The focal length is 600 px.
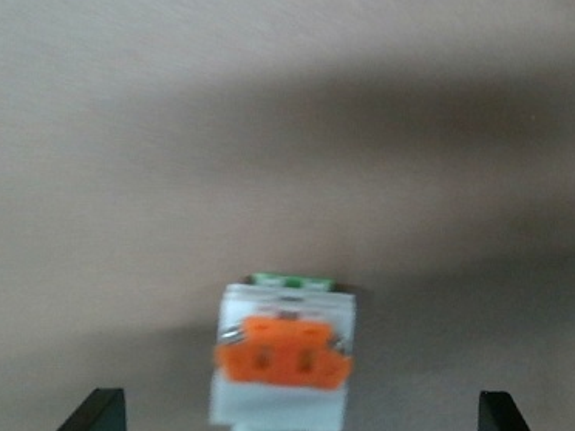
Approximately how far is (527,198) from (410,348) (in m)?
0.062

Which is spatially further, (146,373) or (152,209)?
(146,373)

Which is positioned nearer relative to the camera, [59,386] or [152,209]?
[152,209]

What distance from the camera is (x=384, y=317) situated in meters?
0.192

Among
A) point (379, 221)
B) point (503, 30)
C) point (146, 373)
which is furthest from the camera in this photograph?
point (146, 373)

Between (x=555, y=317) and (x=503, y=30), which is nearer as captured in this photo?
(x=503, y=30)

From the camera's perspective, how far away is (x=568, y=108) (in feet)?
0.538

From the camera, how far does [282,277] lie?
18.7 cm

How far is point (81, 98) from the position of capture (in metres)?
0.173

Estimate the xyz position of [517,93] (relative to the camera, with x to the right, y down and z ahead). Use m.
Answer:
(0.065, -0.035, 0.163)

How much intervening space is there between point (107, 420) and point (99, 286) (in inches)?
2.27

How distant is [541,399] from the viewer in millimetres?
199

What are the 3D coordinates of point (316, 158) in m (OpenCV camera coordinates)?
(0.009, -0.017, 0.175)

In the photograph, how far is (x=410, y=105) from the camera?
167mm

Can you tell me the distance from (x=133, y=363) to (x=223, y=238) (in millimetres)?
55

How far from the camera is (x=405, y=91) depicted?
0.166 meters

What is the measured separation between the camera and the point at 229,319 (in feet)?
0.576

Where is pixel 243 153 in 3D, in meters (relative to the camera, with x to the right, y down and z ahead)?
(-0.013, -0.018, 0.176)

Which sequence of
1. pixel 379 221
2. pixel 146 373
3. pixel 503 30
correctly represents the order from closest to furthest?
pixel 503 30
pixel 379 221
pixel 146 373

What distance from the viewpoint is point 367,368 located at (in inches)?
7.82

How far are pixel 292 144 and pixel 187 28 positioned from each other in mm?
43

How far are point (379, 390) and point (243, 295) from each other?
2.38 inches

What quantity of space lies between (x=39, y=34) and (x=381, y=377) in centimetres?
14.7
